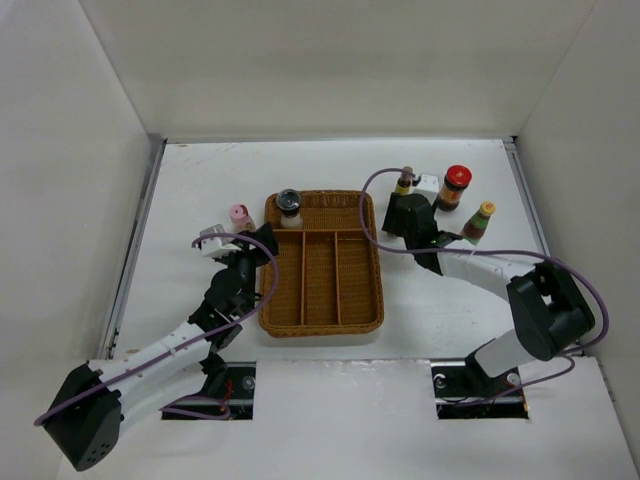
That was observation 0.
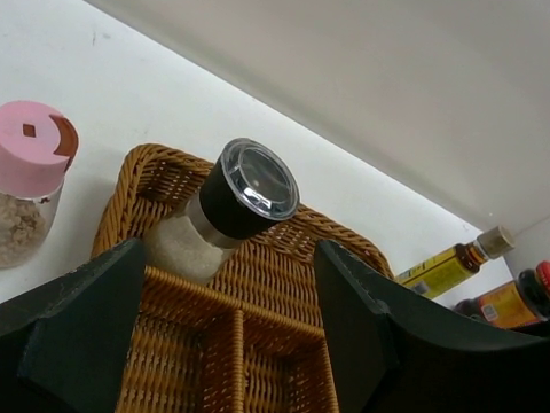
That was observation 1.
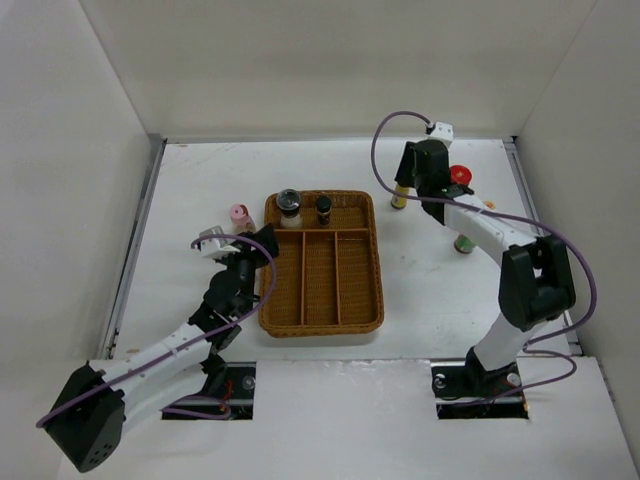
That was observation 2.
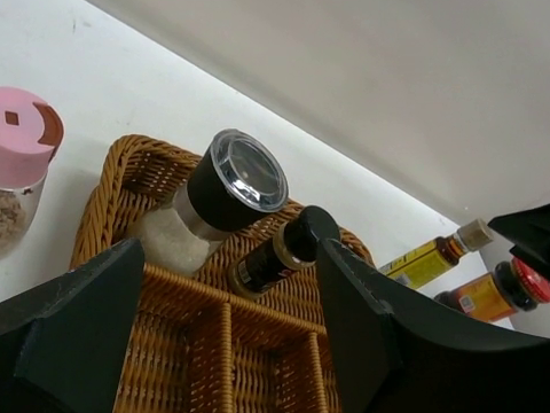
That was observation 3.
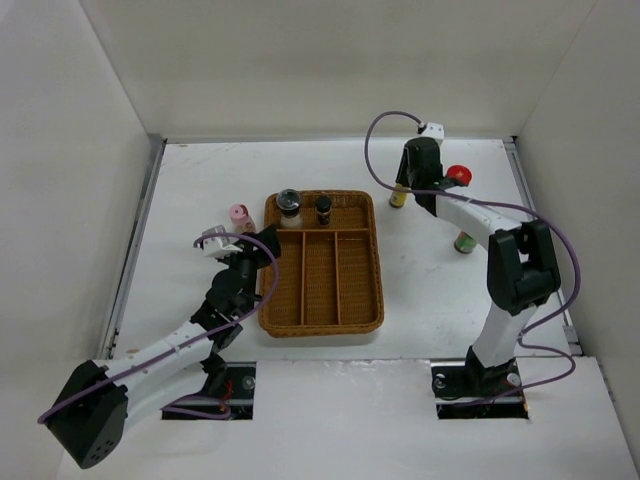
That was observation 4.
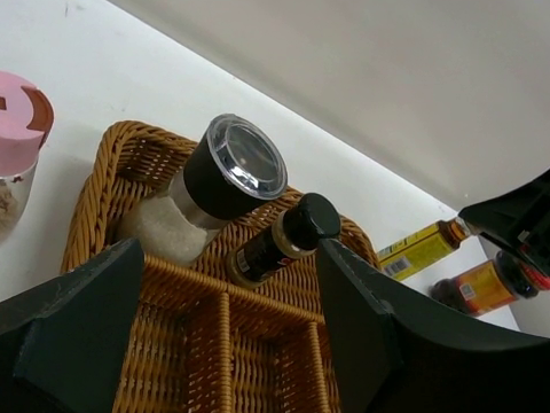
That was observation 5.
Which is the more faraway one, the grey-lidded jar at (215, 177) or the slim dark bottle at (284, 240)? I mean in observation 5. the slim dark bottle
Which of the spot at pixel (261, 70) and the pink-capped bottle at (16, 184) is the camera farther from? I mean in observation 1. the spot at pixel (261, 70)
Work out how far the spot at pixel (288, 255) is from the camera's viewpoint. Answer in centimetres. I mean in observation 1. ~46.0 cm
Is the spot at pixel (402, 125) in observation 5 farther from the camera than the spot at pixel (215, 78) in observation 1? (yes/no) yes
